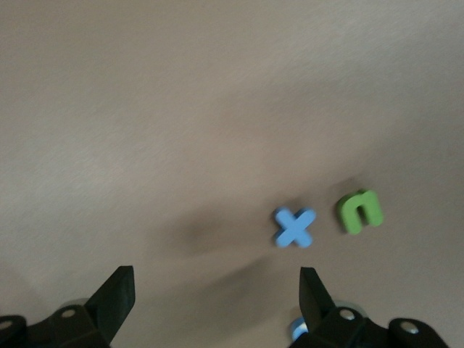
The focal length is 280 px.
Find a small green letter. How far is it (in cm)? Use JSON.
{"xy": [365, 199], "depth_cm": 17.5}
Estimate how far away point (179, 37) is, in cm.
16.7
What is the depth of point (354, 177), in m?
0.181
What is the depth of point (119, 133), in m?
0.175
